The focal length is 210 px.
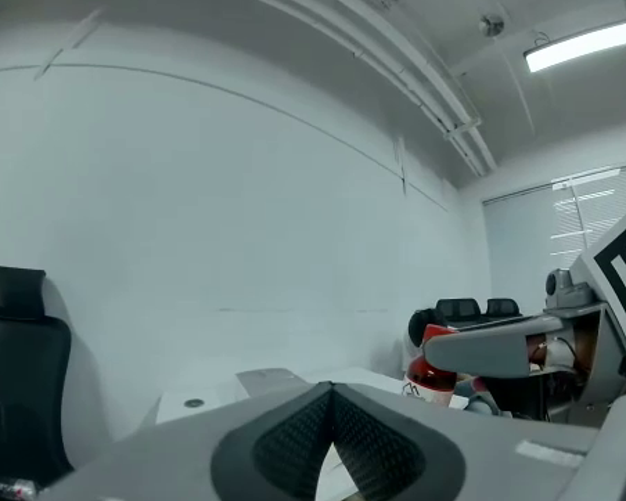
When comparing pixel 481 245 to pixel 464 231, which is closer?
pixel 481 245

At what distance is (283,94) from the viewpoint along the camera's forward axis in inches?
46.92

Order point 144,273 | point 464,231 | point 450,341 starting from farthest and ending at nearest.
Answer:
point 464,231, point 144,273, point 450,341

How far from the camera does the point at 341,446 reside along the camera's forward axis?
3.03 inches

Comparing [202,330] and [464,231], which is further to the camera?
[464,231]

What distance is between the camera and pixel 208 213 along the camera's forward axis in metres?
0.826

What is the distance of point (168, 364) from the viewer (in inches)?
24.20

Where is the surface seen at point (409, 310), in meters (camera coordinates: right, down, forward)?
(0.699, 0.428, 1.374)

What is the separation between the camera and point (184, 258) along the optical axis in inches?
29.25

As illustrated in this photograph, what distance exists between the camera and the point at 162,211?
28.86 inches

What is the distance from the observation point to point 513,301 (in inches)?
55.72

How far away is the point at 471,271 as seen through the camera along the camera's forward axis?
2.120 meters

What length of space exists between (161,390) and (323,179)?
1.257 m

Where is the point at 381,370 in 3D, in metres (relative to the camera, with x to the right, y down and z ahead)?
(0.422, 0.741, 1.117)

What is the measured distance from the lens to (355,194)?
4.294 feet

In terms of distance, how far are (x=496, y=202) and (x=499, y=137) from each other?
98.2 cm

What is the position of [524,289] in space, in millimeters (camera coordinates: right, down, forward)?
(2292, 349, 1607)

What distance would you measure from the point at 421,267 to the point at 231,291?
1.429 meters

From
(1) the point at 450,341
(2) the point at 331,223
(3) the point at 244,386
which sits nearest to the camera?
(1) the point at 450,341

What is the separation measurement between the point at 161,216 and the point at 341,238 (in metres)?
0.862

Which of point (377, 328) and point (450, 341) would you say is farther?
point (377, 328)

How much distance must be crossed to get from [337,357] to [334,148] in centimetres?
125.5

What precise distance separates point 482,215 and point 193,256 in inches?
116.93
